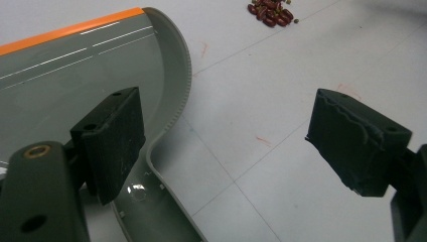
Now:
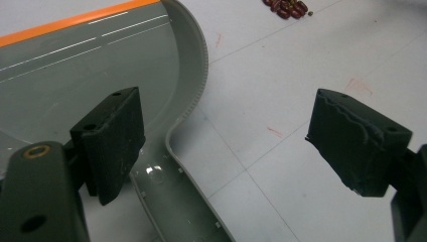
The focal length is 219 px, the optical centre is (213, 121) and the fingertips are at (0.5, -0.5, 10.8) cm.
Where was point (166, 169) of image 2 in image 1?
[148, 186]
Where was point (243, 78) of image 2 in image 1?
[229, 87]
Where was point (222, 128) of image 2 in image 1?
[208, 139]
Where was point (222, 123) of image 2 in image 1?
[208, 134]
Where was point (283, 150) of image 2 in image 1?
[273, 160]
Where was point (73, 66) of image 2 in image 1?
[65, 76]
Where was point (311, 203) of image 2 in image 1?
[303, 214]
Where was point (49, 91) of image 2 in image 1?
[41, 102]
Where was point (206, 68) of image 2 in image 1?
[192, 78]
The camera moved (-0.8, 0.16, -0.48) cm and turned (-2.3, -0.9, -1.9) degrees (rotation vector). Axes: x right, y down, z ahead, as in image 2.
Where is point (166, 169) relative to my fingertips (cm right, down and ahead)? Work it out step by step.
Match in image 1: (148, 186)
Lens distortion: small
With the camera's turn undone = (148, 186) rotated by (2.3, 0.9, 1.9) degrees = (150, 174)
Shift in x = 150 - 166 = -16 px
Pixels from centre = 150 - 213 = -63 px
Depth = (focal length * move right - pixels from centre * move ahead) / shift = (219 * (-0.8) - (-63) * (-0.48)) / (-16) = (-175.2 - 30.24) / (-16) = -205.44 / (-16) = 12.8 cm
Right of the camera = (x - centre x) * depth / focal length = (166 - 213) * 12.8 / 219 = -2.7 cm
Down from the camera = (y - centre y) * depth / focal length = (169 - 121) * 12.8 / 219 = 2.8 cm
From the fingertips = (right, down, depth) - fingertips = (-2.7, 2.8, 12.8) - (0.5, -0.5, 10.8) = (-3.2, 3.3, 2.0) cm
Would the fingertips close on that exact spot? no
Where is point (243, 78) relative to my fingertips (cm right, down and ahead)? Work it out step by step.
Match in image 1: (229, 87)
Lens distortion: small
With the camera's turn undone = (229, 87) rotated by (2.3, 0.9, 1.9) degrees = (234, 78)
Shift in x = 234 - 243 = -9 px, too small to triangulate
Estimated depth ≈ 19.6 cm
Right of the camera = (x - centre x) * depth / focal length = (243 - 213) * 19.6 / 219 = 2.7 cm
Down from the camera = (y - centre y) * depth / focal length = (78 - 121) * 19.6 / 219 = -3.8 cm
From the fingertips = (right, down, depth) - fingertips = (2.7, -3.8, 19.6) - (0.5, -0.5, 10.8) = (2.2, -3.3, 8.8) cm
Would the fingertips close on that exact spot? no
